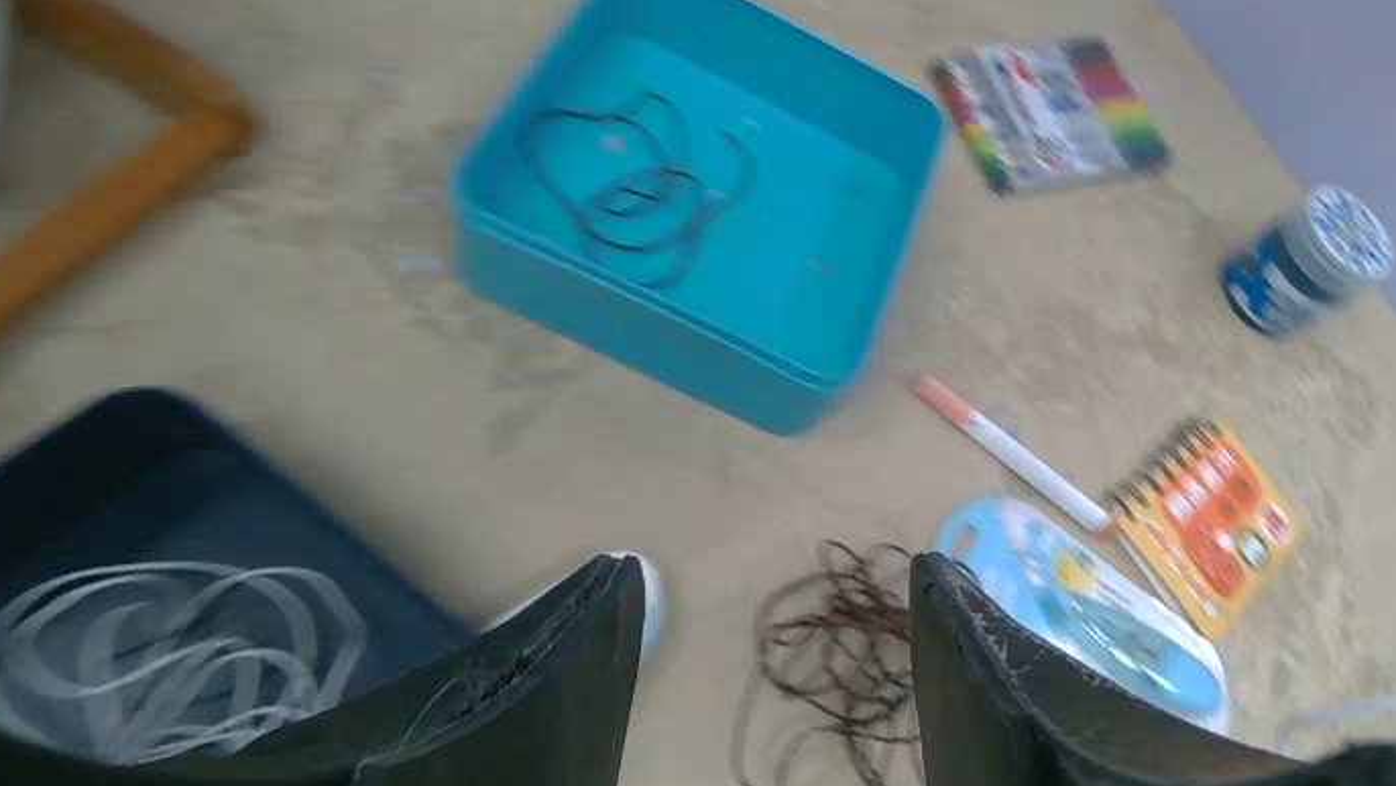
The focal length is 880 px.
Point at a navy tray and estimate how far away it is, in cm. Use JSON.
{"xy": [137, 487], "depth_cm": 31.2}
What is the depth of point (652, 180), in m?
0.44
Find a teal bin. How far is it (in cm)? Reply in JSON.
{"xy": [694, 172], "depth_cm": 44.9}
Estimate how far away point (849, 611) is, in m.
0.39
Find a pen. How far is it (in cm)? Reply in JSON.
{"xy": [975, 426], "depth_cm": 43.7}
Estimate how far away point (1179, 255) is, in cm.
55.0
